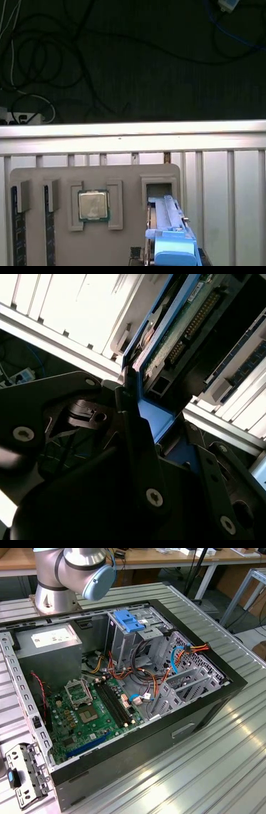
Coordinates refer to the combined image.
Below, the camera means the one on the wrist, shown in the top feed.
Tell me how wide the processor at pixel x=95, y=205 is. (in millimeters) Roughly 36 mm.
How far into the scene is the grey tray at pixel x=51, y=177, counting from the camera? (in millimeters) Looks like 341 mm.
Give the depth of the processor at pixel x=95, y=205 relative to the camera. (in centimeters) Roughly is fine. Roughly 33 cm.
